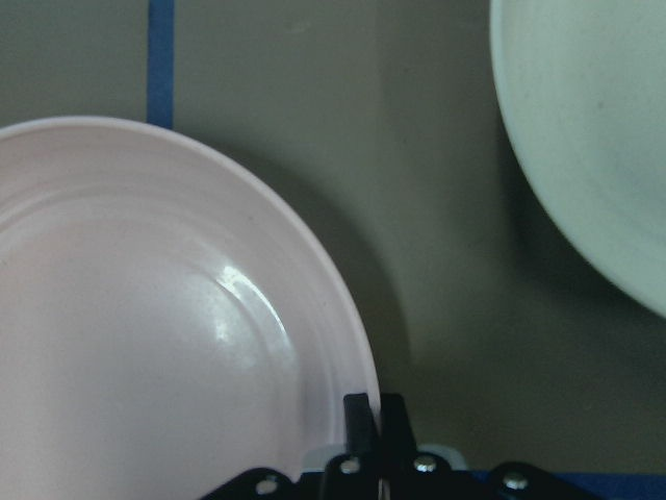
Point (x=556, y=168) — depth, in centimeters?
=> 17.2 centimeters.
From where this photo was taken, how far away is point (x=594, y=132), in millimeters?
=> 175 millimeters.
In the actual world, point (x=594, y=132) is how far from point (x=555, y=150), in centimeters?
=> 1.7 centimeters.
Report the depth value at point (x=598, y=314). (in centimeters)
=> 18.2 centimeters.
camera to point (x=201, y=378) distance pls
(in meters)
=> 0.181 meters.
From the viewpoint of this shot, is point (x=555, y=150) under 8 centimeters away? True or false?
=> False.
